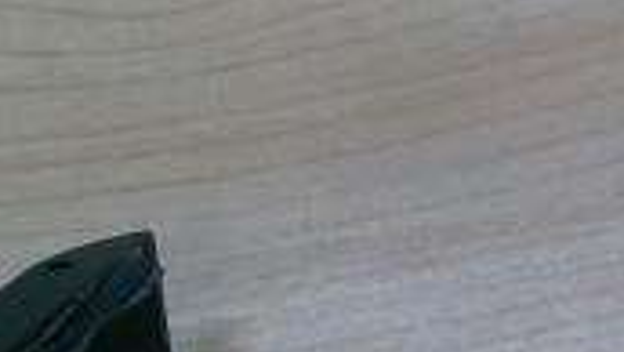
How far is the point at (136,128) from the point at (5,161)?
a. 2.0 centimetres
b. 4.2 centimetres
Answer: a.
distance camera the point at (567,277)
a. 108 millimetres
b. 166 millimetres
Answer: a.
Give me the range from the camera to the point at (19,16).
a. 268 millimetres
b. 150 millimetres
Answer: b.
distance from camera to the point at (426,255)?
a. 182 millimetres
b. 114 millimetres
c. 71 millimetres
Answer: b.
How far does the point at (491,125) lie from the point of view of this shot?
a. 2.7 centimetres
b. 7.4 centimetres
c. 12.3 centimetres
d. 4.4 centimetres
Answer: c.
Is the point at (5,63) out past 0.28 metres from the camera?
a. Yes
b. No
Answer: b.
